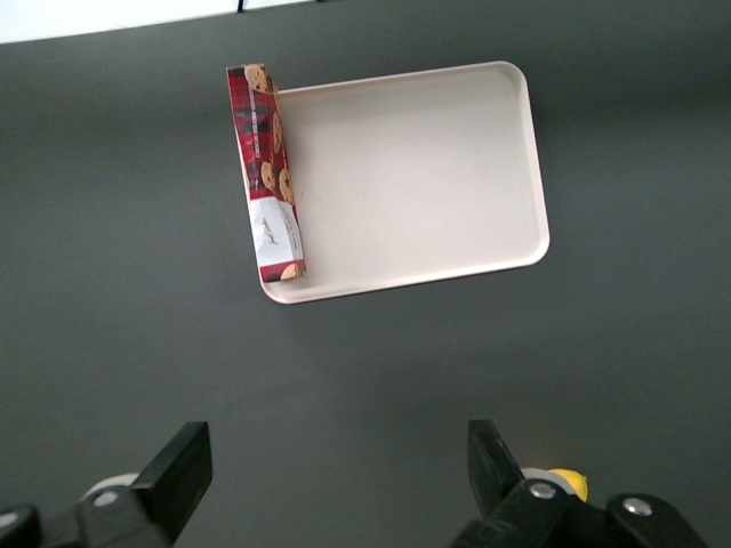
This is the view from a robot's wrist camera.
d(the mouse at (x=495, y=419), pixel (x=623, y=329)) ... not in the image
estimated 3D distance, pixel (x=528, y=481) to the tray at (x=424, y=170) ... 480 millimeters
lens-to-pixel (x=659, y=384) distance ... 572 millimeters
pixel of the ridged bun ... no ridged bun in this image
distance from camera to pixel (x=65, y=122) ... 523 millimeters
